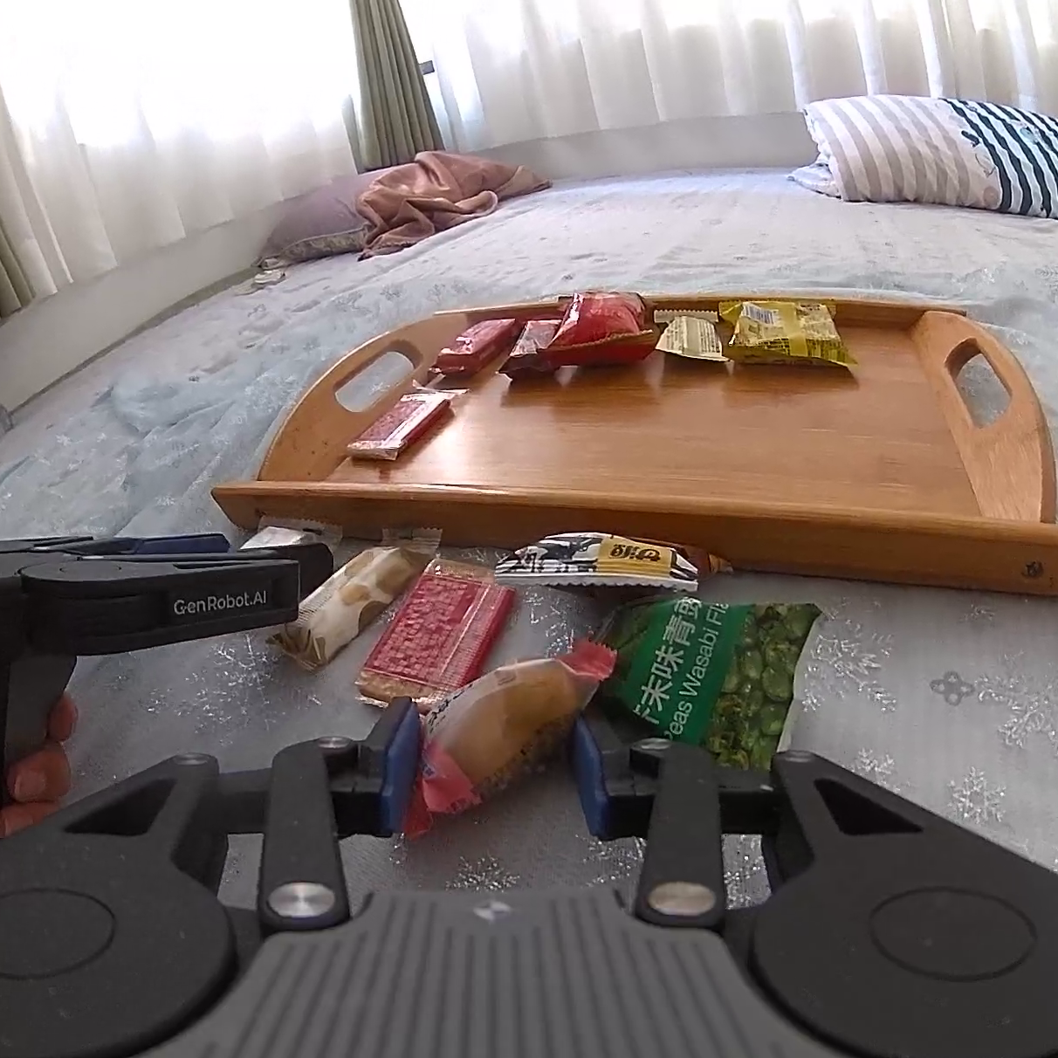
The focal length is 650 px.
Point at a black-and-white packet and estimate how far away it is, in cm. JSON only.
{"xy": [603, 559], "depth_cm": 17.8}
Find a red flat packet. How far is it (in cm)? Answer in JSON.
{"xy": [440, 642], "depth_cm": 20.5}
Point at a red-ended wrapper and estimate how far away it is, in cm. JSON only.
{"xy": [511, 715], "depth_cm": 13.0}
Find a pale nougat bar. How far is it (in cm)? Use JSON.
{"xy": [350, 606], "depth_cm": 22.3}
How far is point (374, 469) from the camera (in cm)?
32.2
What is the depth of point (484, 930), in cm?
5.4
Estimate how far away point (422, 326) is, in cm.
42.7
